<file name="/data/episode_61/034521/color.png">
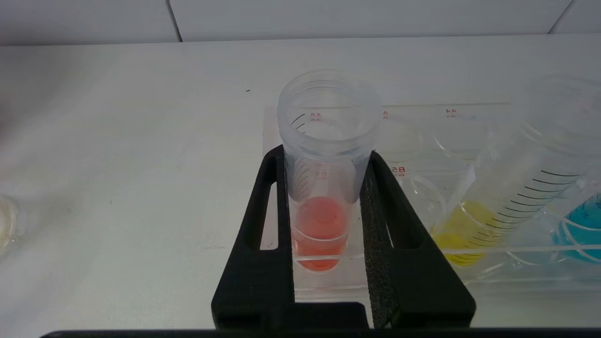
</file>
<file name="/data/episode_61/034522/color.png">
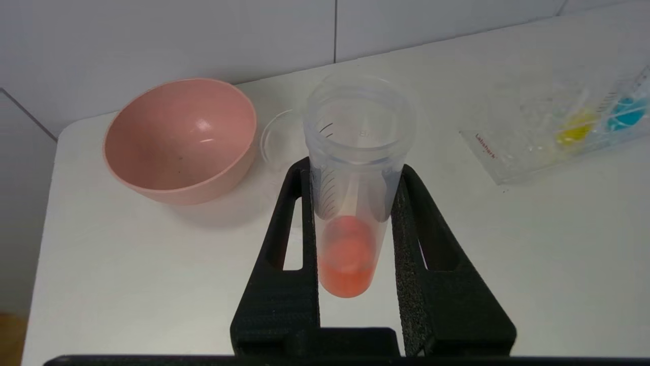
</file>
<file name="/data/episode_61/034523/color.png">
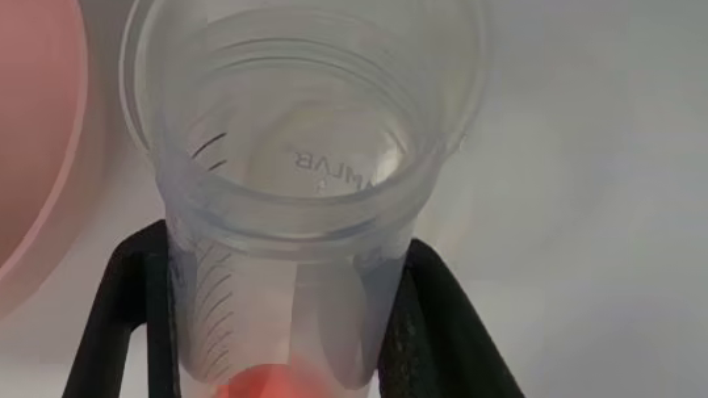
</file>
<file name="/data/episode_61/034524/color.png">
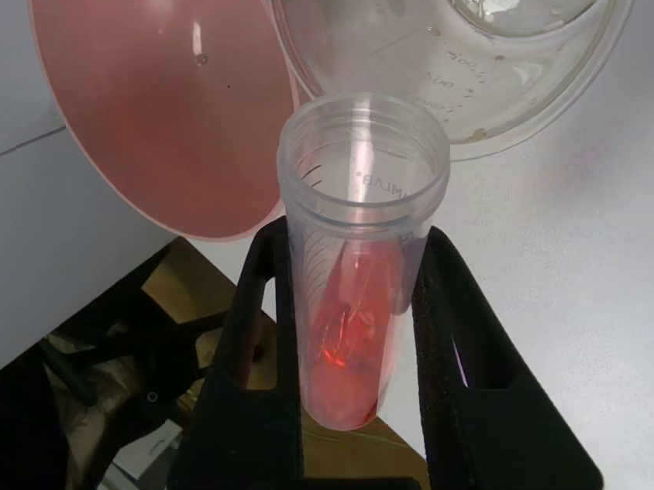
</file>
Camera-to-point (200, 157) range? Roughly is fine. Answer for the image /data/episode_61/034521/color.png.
Around 0.24 meters.
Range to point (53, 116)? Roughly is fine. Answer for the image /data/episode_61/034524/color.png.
Around 0.38 meters.
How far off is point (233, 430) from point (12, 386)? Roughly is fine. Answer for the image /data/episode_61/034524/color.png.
Around 1.00 meters.
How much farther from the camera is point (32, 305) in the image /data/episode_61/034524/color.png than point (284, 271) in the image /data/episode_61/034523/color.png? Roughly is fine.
0.48 meters.
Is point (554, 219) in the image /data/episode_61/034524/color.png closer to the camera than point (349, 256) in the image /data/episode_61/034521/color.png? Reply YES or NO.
NO.
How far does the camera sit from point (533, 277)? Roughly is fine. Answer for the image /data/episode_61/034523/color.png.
Around 0.28 meters.
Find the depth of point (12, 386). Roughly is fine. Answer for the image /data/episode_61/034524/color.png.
Around 0.88 meters.
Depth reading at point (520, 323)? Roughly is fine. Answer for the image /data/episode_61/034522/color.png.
Around 0.29 meters.
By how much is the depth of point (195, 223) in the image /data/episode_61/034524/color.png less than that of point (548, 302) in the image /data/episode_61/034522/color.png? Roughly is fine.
0.05 meters.
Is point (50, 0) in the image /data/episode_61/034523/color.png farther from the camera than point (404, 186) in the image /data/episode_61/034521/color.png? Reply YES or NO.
YES.
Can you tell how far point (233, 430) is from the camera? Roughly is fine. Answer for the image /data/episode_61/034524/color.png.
Around 0.07 meters.
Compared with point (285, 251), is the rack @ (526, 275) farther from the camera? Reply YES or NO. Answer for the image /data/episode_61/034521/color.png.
YES.
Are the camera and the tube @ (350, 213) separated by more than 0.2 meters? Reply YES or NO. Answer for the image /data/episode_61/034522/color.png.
NO.
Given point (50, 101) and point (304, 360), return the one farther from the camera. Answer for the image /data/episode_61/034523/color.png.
Point (50, 101).
